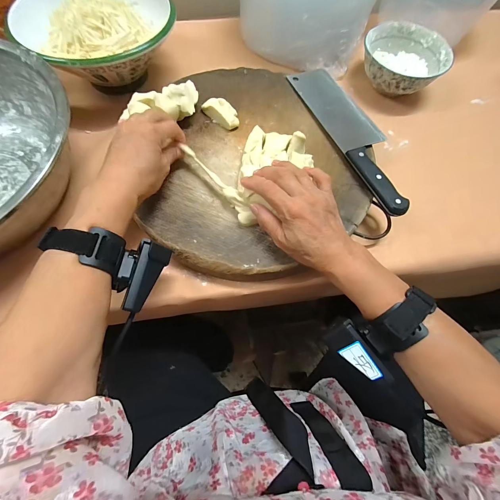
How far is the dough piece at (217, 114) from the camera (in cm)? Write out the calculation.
Edge pixels: (207, 99), (237, 127)
Real span ≈ 6.0 cm
Apparent span = √((237 - 207)² + (127 - 99)²) = 41 px
Focal length ≈ 260 px
Distance = focal length · real span / apparent span = 260 · 6.0 / 41 = 38.0 cm
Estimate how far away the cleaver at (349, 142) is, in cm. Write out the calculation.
Edge pixels: (303, 72), (408, 210)
Real span ≈ 25.4 cm
Apparent span = √((408 - 303)² + (210 - 72)²) = 173 px
Distance = focal length · real span / apparent span = 260 · 25.4 / 173 = 38.2 cm
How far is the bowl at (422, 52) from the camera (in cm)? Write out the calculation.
Edge pixels: (364, 59), (453, 59)
Real span ≈ 16.1 cm
Apparent span = 453 - 364 = 89 px
Distance = focal length · real span / apparent span = 260 · 16.1 / 89 = 47.0 cm
